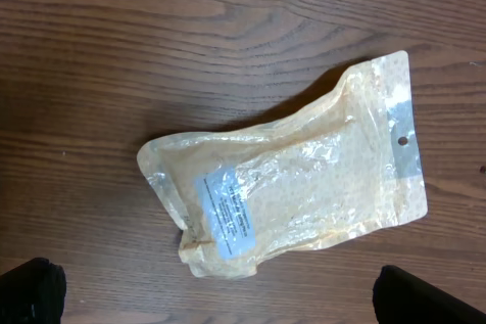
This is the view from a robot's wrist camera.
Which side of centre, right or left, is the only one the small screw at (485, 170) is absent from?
left

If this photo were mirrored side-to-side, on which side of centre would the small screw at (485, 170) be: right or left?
left

